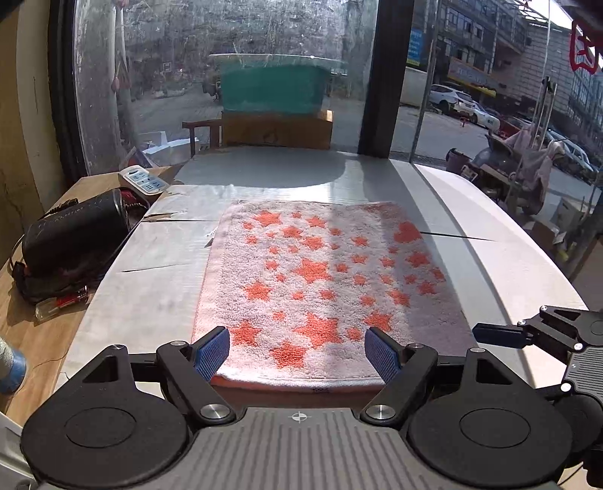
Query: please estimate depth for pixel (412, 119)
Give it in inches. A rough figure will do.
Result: Approx. 22 in
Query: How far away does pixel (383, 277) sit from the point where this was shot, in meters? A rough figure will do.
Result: Approx. 0.26 m
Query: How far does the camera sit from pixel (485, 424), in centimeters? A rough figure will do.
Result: Approx. 5 cm
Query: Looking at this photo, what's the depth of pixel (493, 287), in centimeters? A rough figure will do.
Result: Approx. 28 cm
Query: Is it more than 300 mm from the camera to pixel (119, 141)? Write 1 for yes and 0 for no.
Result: 1
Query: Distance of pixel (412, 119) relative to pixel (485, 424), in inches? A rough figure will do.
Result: Approx. 26 in
